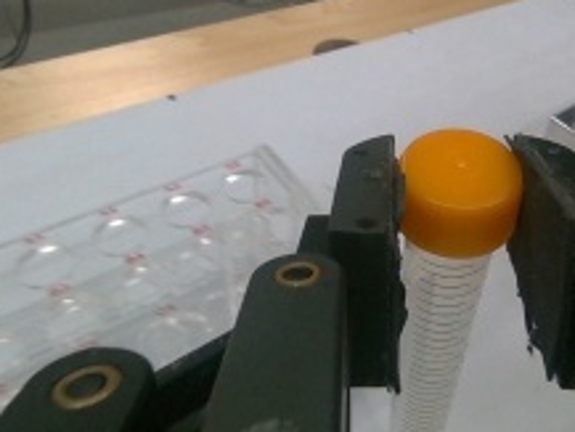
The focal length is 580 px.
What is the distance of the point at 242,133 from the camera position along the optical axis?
35.9cm

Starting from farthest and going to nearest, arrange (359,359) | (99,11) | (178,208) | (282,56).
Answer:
(99,11) → (282,56) → (178,208) → (359,359)

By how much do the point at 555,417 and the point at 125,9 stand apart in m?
1.809

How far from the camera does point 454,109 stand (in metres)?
0.385

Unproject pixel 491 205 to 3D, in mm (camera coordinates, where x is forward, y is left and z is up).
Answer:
(89, -33, 2)

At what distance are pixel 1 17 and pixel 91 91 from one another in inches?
59.66

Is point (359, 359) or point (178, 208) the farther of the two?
point (178, 208)

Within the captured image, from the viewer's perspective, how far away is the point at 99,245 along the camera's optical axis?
8.28 inches

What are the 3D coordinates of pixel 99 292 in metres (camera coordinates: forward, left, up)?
(0.197, 0.058, -0.024)

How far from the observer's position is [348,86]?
1.306 feet

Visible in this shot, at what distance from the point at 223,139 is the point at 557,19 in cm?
33.8

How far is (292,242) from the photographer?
21.1 cm

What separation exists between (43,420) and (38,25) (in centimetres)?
186.7

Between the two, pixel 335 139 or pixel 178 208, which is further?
pixel 335 139

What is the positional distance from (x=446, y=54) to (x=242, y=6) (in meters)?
1.543

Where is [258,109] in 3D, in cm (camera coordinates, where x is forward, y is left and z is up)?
(37.5, 1.7, 6.8)

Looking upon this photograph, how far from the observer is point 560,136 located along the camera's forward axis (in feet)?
0.863

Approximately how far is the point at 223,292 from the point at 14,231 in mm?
154

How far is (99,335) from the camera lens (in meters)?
0.188

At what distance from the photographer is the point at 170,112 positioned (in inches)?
14.56

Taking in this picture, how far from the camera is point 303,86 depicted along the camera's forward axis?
39.5 cm

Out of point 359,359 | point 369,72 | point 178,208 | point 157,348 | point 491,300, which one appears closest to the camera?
point 359,359

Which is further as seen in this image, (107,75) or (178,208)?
(107,75)
